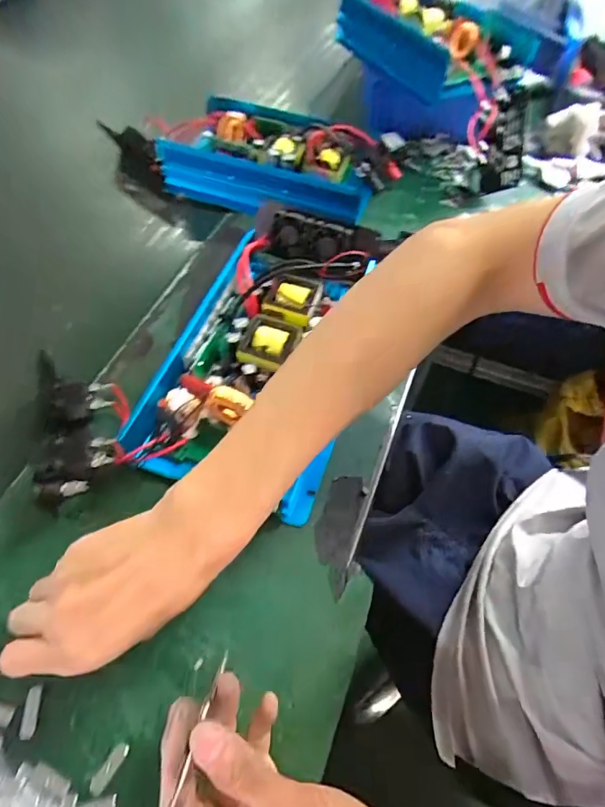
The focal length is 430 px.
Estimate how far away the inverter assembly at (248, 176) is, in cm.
55.9
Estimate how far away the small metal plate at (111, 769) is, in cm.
27.3
